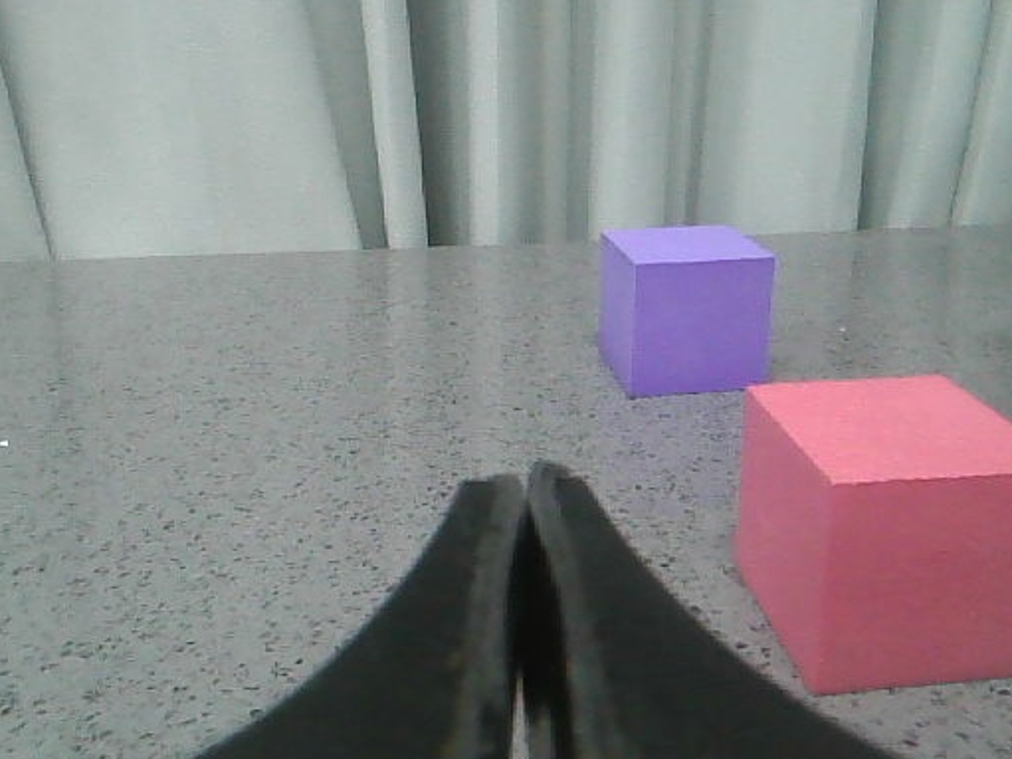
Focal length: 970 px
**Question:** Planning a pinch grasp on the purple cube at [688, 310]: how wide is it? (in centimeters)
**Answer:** 7.7 cm.

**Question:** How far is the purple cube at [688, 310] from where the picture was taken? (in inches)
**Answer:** 15.9 in.

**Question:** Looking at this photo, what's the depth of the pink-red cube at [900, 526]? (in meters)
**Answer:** 0.228 m.

